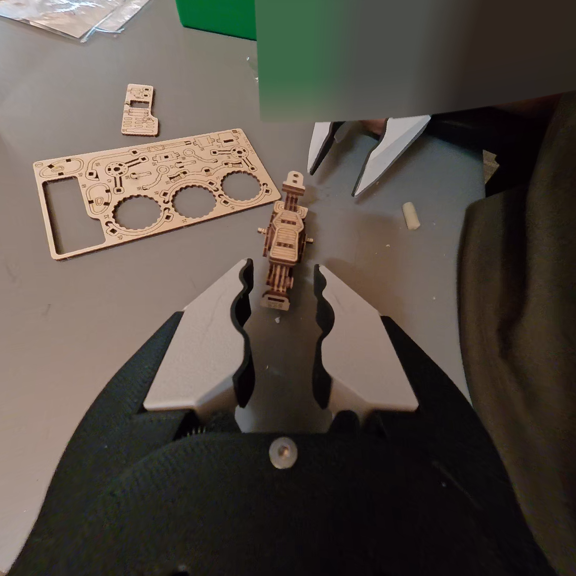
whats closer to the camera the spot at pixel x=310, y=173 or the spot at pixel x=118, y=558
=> Looks like the spot at pixel x=118, y=558.
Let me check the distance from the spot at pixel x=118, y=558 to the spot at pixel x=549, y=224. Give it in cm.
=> Estimated: 25.3 centimetres.
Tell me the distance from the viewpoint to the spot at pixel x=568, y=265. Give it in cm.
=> Estimated at 14.9 centimetres.
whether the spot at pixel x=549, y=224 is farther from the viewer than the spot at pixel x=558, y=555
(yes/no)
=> yes
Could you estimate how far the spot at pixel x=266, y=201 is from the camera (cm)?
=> 20.2 centimetres, roughly.
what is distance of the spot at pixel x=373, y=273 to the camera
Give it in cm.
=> That's 19.6 centimetres.
